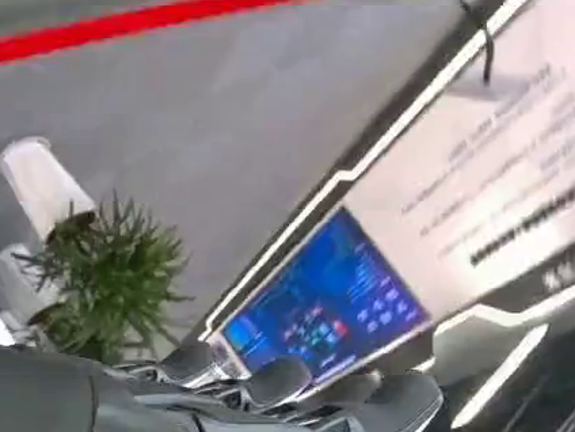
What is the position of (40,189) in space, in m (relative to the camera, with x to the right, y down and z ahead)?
(-1.065, -0.113, 2.491)

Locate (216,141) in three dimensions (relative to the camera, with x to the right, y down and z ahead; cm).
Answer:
(-45.0, -46.0, 370.6)

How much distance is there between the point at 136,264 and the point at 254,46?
136.8 cm

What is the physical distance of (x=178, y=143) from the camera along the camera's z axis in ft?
11.259

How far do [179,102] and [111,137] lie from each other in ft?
1.321

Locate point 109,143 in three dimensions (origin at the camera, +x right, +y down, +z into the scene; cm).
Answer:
(-91.7, -37.0, 300.5)

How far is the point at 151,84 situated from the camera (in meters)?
2.823

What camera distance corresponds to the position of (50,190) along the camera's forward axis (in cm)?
249.7

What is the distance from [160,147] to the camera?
335.6 centimetres

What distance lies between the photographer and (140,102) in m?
2.890

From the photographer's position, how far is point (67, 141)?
276.5 cm

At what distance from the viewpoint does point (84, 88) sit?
254.8 cm

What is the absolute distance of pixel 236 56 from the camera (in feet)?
10.159

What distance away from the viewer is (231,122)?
3631 mm
